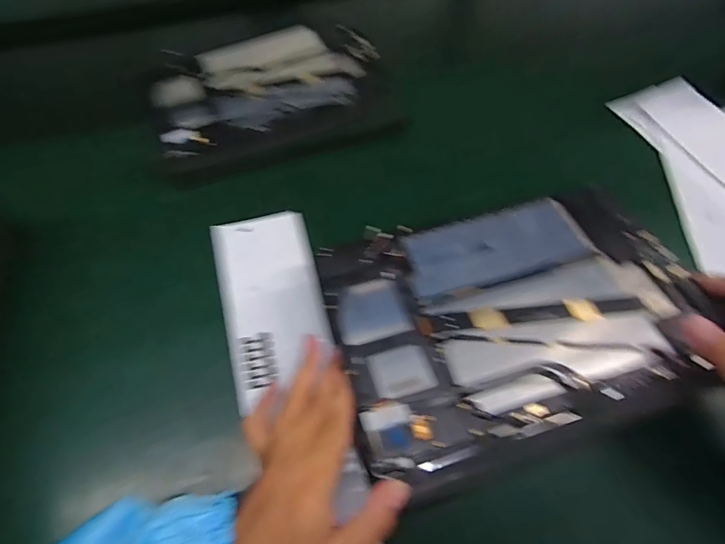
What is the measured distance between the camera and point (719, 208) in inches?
14.84

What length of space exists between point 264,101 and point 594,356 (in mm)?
368

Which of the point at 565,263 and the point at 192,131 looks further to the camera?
the point at 192,131

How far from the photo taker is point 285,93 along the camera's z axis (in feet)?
1.370

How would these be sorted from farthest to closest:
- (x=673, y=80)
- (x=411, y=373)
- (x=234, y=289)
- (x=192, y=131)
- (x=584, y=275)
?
(x=673, y=80)
(x=192, y=131)
(x=234, y=289)
(x=584, y=275)
(x=411, y=373)

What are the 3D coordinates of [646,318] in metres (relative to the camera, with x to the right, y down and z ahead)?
(0.186, 0.031, 0.272)

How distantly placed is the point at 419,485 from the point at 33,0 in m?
1.577

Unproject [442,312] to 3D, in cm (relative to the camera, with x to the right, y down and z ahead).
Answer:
(5.2, 2.7, 26.9)

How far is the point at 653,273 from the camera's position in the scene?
288 millimetres

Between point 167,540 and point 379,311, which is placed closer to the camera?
point 167,540

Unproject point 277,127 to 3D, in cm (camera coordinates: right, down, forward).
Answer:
(-8.5, -14.3, 40.1)

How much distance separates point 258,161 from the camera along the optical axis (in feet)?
1.296

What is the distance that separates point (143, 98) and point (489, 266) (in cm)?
38.6

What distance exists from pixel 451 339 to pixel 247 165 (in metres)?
0.259

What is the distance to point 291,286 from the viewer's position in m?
0.335

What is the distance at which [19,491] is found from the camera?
0.920 feet

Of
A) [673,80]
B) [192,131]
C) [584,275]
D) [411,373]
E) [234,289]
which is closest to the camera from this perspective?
[411,373]

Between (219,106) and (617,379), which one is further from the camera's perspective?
(219,106)

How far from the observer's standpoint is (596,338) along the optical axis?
0.265m

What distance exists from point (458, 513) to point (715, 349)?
0.717ft

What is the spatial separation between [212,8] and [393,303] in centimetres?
131.2

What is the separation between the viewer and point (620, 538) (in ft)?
0.964

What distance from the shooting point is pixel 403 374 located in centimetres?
24.6
